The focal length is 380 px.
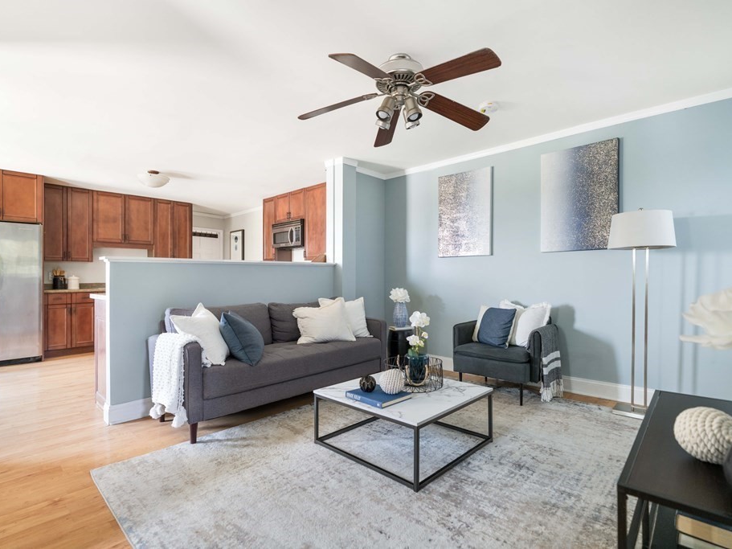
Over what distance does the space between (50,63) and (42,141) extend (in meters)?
1.87

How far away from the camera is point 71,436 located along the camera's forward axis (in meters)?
2.62

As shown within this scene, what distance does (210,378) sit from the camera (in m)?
2.55

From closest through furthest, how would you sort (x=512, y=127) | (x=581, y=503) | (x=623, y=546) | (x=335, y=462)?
(x=623, y=546), (x=581, y=503), (x=335, y=462), (x=512, y=127)

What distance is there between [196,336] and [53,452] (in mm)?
1112

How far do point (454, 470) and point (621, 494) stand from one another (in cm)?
120

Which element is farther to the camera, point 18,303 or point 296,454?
point 18,303

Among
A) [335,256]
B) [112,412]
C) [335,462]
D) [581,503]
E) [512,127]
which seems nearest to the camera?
[581,503]

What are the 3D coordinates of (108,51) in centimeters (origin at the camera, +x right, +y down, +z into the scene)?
(-156, -135, 226)

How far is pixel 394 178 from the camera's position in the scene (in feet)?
17.0

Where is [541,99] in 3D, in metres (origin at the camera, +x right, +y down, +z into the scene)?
(1.37, -1.37, 3.02)

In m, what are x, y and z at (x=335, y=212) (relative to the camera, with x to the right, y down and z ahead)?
(-0.38, -0.76, 4.65)

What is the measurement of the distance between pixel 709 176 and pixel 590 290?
4.00 feet

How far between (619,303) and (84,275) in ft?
23.6

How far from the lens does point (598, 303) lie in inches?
141

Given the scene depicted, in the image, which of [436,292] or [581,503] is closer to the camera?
[581,503]

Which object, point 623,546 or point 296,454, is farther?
point 296,454

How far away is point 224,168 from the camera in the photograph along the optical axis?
4.88 metres

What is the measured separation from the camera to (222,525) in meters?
1.70

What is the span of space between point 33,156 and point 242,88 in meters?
3.23

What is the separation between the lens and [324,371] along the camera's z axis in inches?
130

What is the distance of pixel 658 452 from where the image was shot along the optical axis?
135 cm

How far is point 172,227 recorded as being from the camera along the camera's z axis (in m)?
6.65
